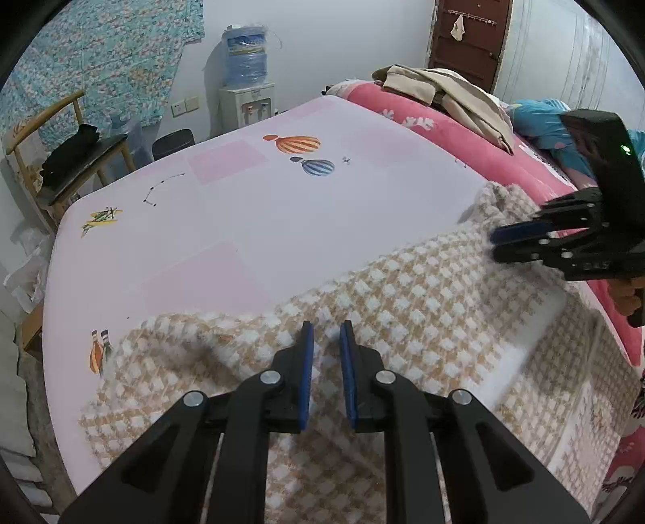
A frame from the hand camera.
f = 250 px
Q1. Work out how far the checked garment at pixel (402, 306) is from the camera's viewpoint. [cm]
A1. 12.6 centimeters.

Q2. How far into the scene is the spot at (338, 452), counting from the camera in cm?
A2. 9.4 centimeters.

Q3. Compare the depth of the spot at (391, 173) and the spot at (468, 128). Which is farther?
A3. The spot at (468, 128).

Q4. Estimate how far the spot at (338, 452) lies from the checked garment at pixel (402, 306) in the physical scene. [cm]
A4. 8.2 centimeters.

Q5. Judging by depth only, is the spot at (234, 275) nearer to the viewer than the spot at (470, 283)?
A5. No.

